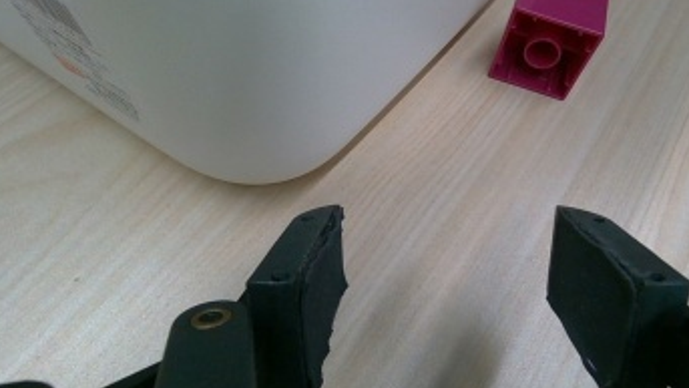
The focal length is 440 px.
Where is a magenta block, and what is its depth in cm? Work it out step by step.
Location: (557, 21)
Opposite edges: (511, 17), (596, 48)
Apparent size = sqrt((596 - 511)^2 + (48 - 17)^2) = 90 px
Real size: about 3.1 cm
Distance from the camera = focal length * real size / apparent size = 440 * 3.1 / 90 = 15.2 cm
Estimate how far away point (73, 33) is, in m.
0.09
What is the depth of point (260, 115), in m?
0.10
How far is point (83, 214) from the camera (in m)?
0.13
